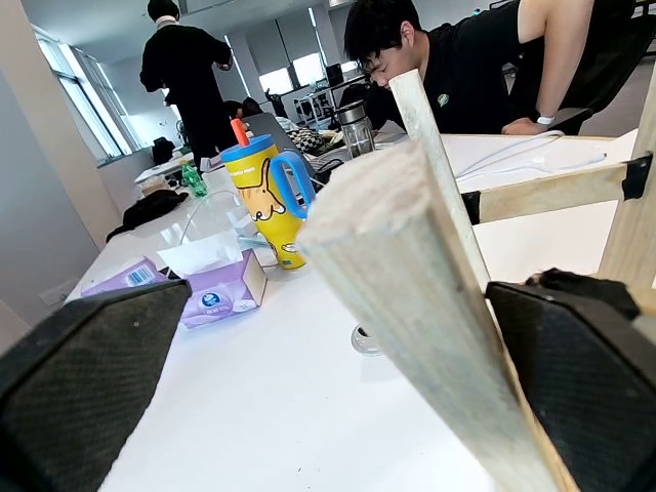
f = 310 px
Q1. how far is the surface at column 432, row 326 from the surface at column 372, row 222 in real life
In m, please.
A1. 0.031 m

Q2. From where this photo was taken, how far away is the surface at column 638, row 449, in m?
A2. 0.047 m

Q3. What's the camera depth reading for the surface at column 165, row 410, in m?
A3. 0.348 m

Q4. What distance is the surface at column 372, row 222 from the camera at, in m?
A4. 0.074 m

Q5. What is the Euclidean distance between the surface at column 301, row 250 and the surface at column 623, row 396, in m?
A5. 0.068 m

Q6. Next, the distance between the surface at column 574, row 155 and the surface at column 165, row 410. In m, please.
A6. 0.727 m

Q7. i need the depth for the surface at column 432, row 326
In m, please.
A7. 0.079 m

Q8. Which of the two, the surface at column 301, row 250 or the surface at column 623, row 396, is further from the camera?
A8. the surface at column 301, row 250

